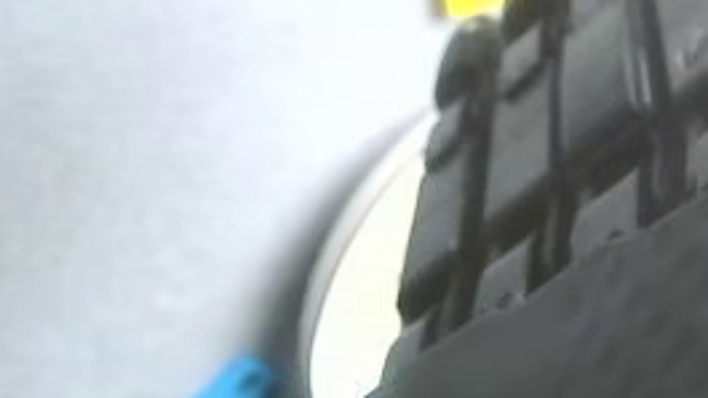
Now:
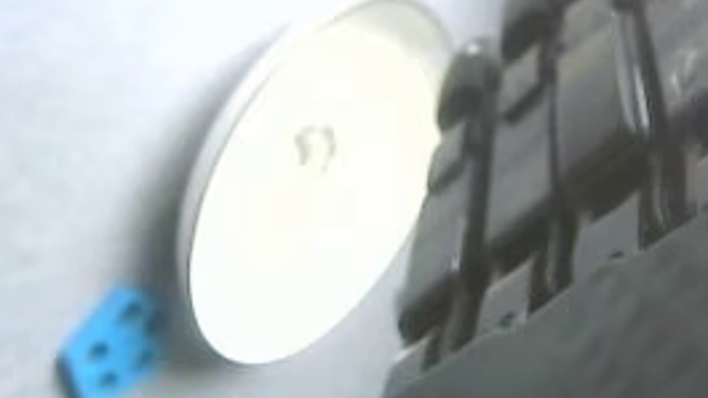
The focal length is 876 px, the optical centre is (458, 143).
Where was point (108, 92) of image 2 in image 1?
[255, 165]
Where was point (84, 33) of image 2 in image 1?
[241, 108]
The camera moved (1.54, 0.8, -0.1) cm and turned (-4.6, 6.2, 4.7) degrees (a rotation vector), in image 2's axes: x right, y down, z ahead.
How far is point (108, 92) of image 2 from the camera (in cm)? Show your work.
In image 1: (255, 165)
Lens distortion: small
With the camera's turn undone = (255, 165) rotated by (4.6, -6.2, -4.7) degrees = (152, 115)
Parallax in x = 152 - 108 = 44 px
Pixels from centre = 152 - 458 = -306 px
Depth = (focal length × move right - pixels from centre × move ahead) / parallax = (876 × 1.54 - (-306) × (-0.1)) / 44 = (1349.04 - 30.6) / 44 = 1318.44 / 44 = 30.0 cm
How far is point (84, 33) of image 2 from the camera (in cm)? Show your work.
In image 1: (241, 108)
Lens distortion: small
With the camera's turn undone = (241, 108) rotated by (4.6, -6.2, -4.7) degrees = (130, 57)
Parallax in x = 130 - 84 = 46 px
Pixels from centre = 130 - 458 = -328 px
Depth = (focal length × move right - pixels from centre × move ahead) / parallax = (876 × 1.54 - (-328) × (-0.1)) / 46 = (1349.04 - 32.8) / 46 = 1316.24 / 46 = 28.6 cm
